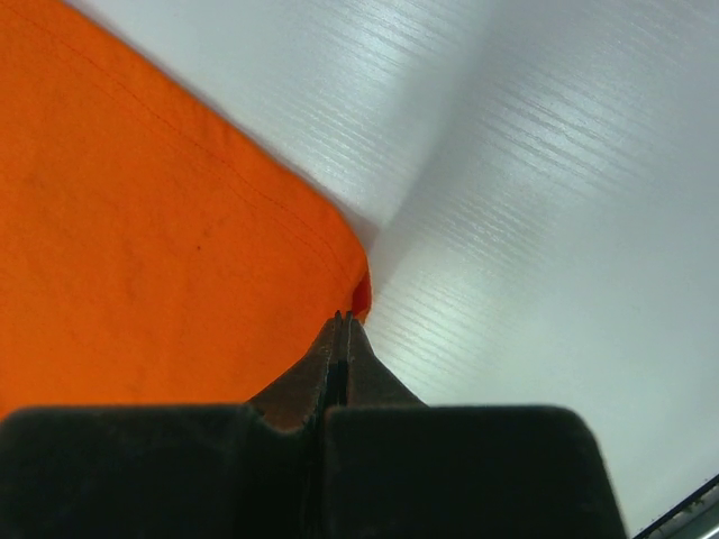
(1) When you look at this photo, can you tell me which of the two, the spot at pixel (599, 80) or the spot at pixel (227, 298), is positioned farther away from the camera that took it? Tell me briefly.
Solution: The spot at pixel (227, 298) is more distant.
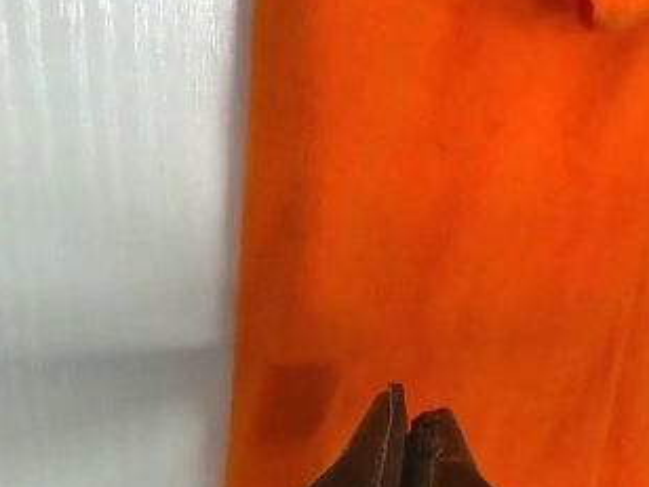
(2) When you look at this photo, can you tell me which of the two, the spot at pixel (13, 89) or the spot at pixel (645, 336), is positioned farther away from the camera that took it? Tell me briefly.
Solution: The spot at pixel (645, 336) is more distant.
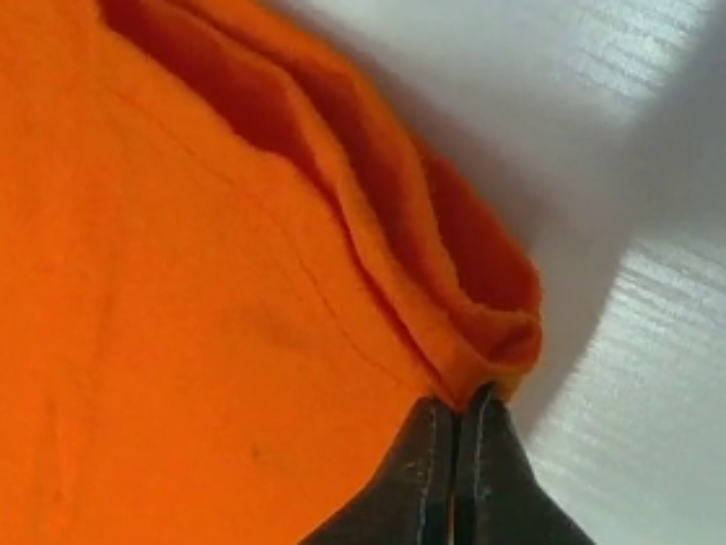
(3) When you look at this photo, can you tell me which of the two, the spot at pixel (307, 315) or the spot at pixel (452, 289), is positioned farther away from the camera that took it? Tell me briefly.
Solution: The spot at pixel (307, 315) is more distant.
